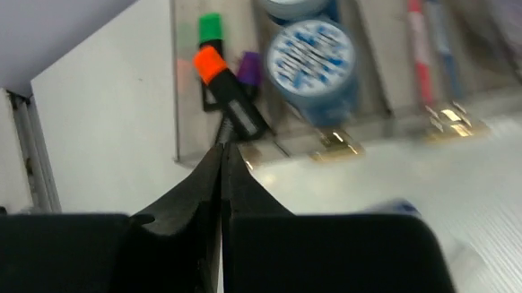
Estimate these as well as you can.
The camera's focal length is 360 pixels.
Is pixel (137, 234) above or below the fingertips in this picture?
In the picture, pixel (137, 234) is below the fingertips.
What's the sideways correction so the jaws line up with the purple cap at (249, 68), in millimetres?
Roughly 18 millimetres right for the purple cap at (249, 68).
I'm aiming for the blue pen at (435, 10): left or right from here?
For the blue pen at (435, 10), it's right.
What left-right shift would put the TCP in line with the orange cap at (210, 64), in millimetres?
18 millimetres left to line up with the orange cap at (210, 64).
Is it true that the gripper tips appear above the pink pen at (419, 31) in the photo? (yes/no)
No.
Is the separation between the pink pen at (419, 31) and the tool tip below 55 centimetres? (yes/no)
yes
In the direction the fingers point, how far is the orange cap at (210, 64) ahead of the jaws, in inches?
Something like 6.1 inches.
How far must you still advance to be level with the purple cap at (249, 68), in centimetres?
Something like 15.2 centimetres.
